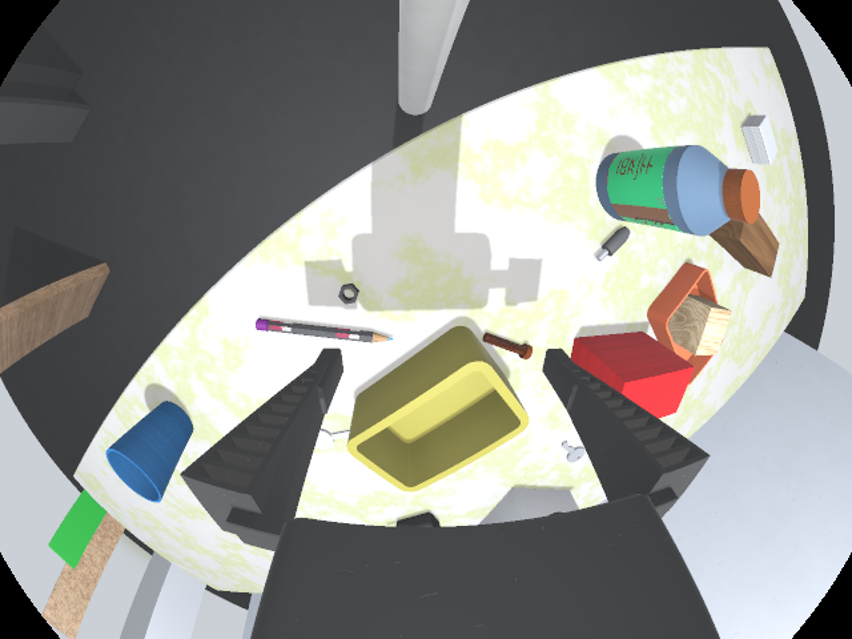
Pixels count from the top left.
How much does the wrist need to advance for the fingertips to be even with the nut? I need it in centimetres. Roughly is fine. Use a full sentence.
The forward distance from the fingertips along the approach axis to the nut is 7 cm.
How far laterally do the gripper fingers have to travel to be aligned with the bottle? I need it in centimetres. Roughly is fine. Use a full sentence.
The lateral shift required before the jaws line up with the bottle is 13 cm to the right.
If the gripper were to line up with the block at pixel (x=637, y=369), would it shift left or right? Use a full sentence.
To center on the block at pixel (x=637, y=369), the arm must translate right.
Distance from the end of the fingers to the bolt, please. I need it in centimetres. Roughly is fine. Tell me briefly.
Distance from the fingertips to the bolt: 9 cm.
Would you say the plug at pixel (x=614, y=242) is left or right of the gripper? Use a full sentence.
To center on the plug at pixel (x=614, y=242), the arm must translate right.
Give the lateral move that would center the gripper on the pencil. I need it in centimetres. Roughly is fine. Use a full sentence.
Relative to the jaws, the side-to-side position of the pencil is 9 cm to the left.
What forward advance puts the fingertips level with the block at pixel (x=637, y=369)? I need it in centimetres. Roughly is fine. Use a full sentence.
The remaining forward travel before the fingers are even with the block at pixel (x=637, y=369) is 2 cm.
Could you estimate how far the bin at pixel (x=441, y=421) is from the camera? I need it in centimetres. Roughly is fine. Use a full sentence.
Measured from the camera, the bin at pixel (x=441, y=421) is 26 cm away.
